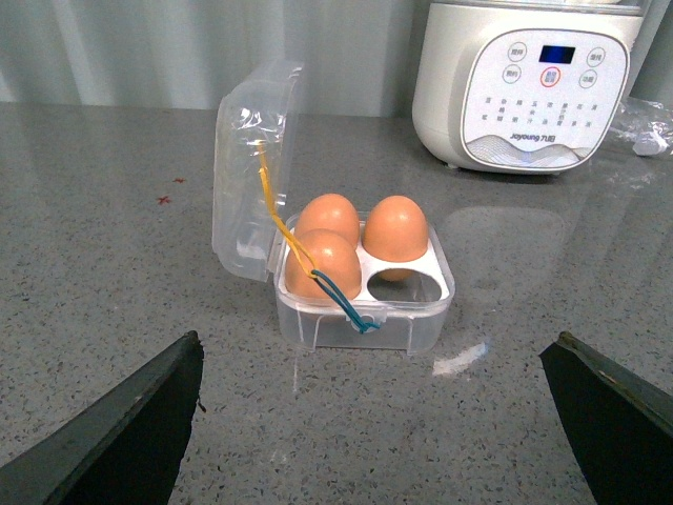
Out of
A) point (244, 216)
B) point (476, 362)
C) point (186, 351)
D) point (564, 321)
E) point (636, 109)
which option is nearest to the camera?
point (186, 351)

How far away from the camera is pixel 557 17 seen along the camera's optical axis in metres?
0.370

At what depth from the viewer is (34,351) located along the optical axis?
0.732 ft

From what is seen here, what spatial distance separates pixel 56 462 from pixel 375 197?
374 millimetres

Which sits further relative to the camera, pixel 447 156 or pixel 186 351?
pixel 447 156

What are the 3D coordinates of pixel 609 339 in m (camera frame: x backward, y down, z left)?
(-0.255, 0.049, -0.168)

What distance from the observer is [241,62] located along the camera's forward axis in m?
0.640

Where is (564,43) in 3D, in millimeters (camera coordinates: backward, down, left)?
(-375, -194, -206)

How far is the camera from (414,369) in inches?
8.91

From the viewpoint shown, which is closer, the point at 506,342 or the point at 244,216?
the point at 244,216

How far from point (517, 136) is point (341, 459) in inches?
14.41

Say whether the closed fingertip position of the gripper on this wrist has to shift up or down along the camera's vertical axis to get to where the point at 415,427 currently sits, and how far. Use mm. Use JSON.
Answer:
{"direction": "down", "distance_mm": 58}

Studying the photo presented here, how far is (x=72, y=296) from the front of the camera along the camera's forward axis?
264mm

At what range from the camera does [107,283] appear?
27.6 centimetres

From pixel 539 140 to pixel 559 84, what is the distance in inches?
2.09

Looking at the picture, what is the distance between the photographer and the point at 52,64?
63.7 centimetres

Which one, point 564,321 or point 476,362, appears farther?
point 564,321

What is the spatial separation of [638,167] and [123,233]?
0.596 m

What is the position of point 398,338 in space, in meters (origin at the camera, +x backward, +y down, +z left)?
(-0.227, 0.043, -0.034)

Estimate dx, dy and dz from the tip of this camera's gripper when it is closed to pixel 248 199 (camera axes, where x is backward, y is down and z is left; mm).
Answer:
(-77, -47, 46)

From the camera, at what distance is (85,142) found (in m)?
0.513

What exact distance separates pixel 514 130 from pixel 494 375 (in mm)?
285

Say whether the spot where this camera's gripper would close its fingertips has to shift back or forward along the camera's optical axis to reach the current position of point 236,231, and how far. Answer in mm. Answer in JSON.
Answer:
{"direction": "forward", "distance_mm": 91}

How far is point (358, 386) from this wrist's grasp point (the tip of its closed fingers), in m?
0.121

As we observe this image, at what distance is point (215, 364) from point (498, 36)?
1.205 ft

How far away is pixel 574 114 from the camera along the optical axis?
16.00 inches

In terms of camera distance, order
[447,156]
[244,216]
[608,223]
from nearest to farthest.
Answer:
[244,216]
[608,223]
[447,156]
